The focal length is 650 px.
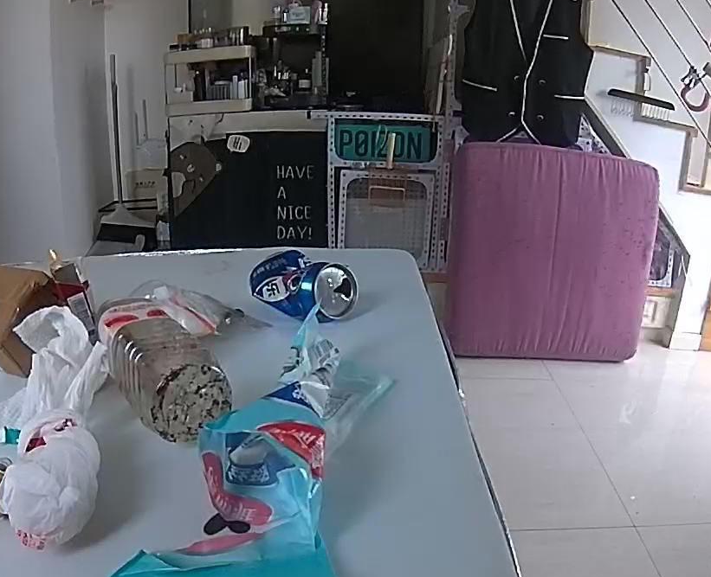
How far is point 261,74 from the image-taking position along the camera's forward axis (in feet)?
7.580

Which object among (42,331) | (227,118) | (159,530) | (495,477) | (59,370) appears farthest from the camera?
(227,118)

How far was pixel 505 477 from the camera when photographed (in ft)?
5.219

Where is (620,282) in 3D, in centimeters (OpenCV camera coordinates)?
(92.2, -5.5, 216.2)

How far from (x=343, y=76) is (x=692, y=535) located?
204.9cm

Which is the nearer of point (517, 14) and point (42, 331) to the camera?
point (42, 331)

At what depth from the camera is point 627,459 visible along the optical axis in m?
1.675

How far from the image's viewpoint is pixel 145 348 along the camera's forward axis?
0.435 metres

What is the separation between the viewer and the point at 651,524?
140.8cm

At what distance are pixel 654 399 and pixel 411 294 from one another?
1.663 m

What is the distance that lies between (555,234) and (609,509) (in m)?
0.976

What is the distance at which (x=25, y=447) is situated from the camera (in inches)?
14.47

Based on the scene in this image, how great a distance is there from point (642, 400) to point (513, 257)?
2.121 feet

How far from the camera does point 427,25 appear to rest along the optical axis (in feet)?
8.161

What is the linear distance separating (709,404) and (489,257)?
0.934 meters

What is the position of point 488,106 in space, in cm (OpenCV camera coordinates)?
(43.6, -63.0, 211.2)

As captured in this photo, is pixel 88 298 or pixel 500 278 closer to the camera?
pixel 88 298

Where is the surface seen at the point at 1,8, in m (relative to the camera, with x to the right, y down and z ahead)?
(-1.262, -1.121, 1.986)

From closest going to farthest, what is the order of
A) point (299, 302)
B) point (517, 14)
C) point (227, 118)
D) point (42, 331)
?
point (42, 331), point (299, 302), point (517, 14), point (227, 118)

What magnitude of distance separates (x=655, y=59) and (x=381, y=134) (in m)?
1.041

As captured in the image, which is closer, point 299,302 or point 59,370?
point 59,370

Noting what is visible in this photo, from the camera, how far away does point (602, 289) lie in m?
2.163

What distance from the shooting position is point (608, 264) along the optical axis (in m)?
2.143
